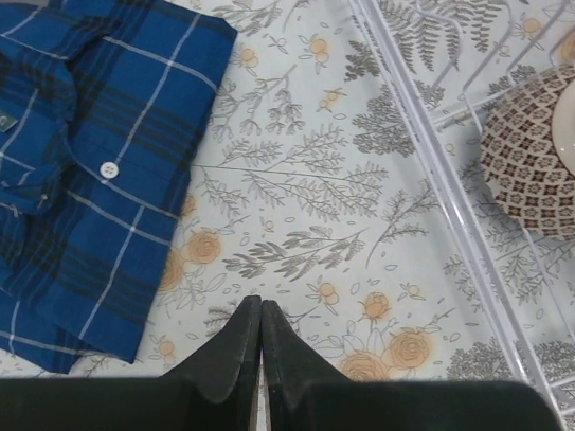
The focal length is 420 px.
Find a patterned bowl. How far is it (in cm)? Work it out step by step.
Pixel: (544, 154)
Edge pixels: (546, 71), (546, 235)
Apparent size = 235 - 71 = 164 px
True size ~ 9.9 cm
Depth = focal length * true size / apparent size = 420 * 9.9 / 164 = 25.4 cm
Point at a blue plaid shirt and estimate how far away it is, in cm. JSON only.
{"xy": [59, 184], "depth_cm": 32.4}
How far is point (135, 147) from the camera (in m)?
0.313
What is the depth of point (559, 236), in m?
0.261
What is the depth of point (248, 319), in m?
0.118
